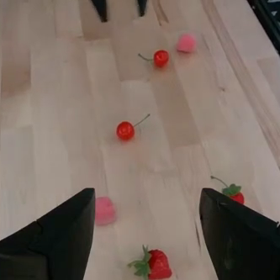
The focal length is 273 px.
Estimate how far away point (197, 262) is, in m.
0.317
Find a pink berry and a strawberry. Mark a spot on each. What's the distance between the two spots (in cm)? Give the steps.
Pink berry: at (103, 208), depth ~ 32.1 cm
Strawberry: at (156, 263), depth ~ 29.2 cm
Offset in the image plane ~ 7.9 cm
Depth offset = 32.1 - 29.2 = 2.9 cm
Distance = sqrt(offset in the image plane**2 + depth offset**2) = sqrt(7.9**2 + 2.9**2) = 8.4 cm
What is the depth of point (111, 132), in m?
0.395
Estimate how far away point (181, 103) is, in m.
0.419
